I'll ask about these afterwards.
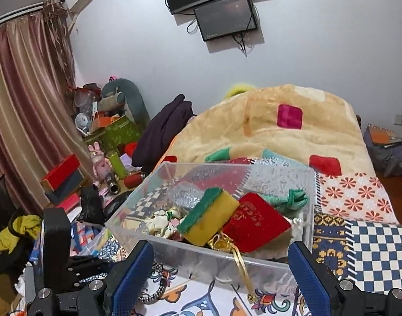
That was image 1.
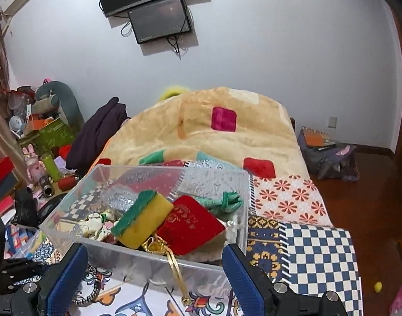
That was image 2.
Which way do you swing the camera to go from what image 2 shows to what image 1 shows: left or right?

Left.

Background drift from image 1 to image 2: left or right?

Left.

